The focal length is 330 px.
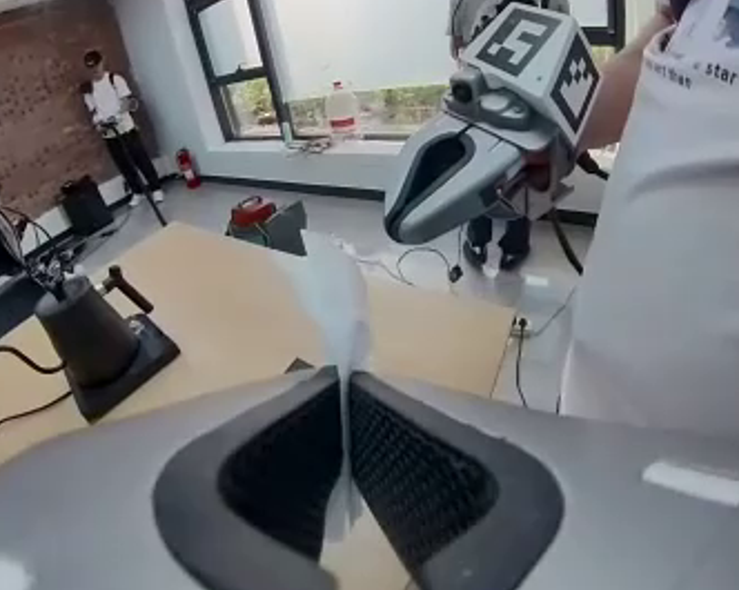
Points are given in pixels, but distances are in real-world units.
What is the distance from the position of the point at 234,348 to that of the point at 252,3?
2904 millimetres

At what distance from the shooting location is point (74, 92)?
92.22 inches

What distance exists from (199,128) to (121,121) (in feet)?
3.227

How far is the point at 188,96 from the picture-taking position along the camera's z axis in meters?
2.668

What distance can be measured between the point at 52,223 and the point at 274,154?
258.5cm

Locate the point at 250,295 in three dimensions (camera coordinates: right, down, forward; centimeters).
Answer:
(-23.7, 0.6, 65.7)

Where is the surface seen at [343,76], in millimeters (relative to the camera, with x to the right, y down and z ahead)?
(-177, -1634, 2169)

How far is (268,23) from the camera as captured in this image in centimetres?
208.7

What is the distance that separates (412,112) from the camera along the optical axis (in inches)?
84.26

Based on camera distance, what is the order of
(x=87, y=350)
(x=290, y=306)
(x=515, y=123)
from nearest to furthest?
(x=515, y=123)
(x=87, y=350)
(x=290, y=306)

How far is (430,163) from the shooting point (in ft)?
0.804

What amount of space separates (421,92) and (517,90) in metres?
2.226

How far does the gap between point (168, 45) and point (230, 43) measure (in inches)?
26.63

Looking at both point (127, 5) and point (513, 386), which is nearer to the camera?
point (513, 386)

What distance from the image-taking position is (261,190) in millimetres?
2983

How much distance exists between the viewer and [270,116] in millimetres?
2783

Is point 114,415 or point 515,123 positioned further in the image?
point 114,415

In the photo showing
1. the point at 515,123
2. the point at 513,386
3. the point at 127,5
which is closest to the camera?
the point at 515,123

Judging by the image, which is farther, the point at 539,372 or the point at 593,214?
the point at 593,214

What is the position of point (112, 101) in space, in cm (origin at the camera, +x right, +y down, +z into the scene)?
(-281.7, -196.5, 262.6)

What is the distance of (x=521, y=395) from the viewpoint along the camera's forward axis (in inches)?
48.66

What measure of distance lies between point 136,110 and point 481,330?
431.6cm

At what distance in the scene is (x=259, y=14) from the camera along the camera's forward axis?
79.76 inches
